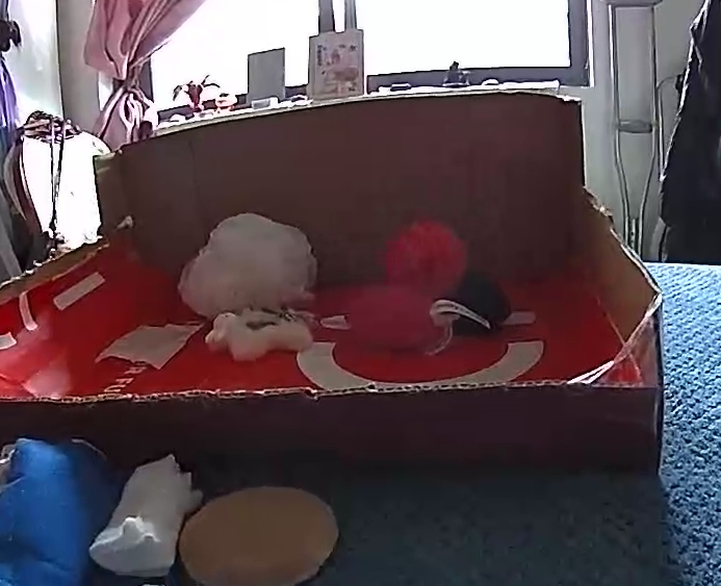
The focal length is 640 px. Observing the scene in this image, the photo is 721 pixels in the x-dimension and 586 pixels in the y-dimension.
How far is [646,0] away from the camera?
165.7cm

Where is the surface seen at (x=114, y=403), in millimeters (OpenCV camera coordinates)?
(-98, 40, 236)

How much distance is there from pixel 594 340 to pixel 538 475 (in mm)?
113

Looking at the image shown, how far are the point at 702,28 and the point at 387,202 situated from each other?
3.186 feet

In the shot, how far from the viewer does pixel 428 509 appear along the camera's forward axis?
212 millimetres

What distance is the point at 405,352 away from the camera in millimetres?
350

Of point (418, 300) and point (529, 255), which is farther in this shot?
point (529, 255)

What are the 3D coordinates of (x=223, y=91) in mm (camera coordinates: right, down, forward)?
(-499, -729, 2178)

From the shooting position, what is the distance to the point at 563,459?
0.712 feet

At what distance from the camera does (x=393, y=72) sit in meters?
2.031

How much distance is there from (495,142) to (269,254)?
0.567 feet

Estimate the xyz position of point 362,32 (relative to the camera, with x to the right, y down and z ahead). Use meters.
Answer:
(-0.016, -0.873, 2.015)

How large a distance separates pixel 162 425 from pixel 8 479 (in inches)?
2.66

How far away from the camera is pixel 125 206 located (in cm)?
50.2

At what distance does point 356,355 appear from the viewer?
35.3cm

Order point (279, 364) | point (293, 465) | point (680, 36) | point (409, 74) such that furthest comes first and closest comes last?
1. point (409, 74)
2. point (680, 36)
3. point (279, 364)
4. point (293, 465)

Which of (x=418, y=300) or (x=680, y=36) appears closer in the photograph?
(x=418, y=300)

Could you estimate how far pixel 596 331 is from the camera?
0.315 meters

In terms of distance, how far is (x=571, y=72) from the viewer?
1.882 metres

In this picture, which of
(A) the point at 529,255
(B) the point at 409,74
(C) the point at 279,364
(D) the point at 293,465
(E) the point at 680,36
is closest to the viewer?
(D) the point at 293,465

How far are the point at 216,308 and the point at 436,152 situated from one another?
0.185 m

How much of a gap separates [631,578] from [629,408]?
6.1 centimetres

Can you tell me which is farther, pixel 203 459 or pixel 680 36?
pixel 680 36
